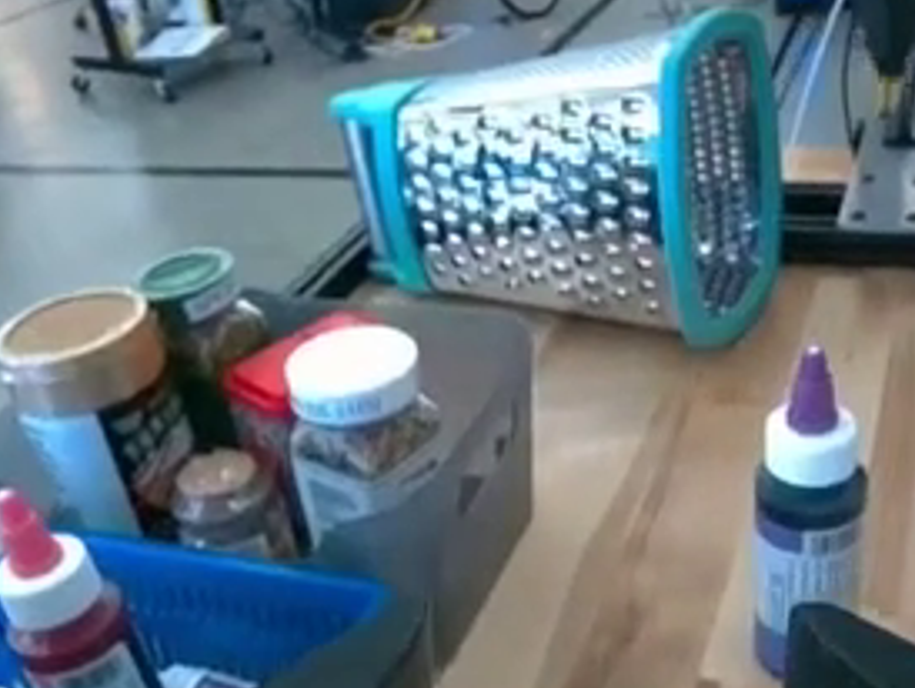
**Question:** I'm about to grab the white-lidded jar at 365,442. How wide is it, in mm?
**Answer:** 49 mm.

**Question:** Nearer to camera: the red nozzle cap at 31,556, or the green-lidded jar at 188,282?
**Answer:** The red nozzle cap.

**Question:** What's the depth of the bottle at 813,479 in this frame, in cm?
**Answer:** 32.3 cm.

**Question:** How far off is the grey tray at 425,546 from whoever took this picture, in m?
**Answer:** 0.369 m.

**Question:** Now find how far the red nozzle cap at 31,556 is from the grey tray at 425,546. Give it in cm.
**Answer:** 12.4 cm.

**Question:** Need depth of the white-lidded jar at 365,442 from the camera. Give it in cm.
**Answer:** 36.0 cm.

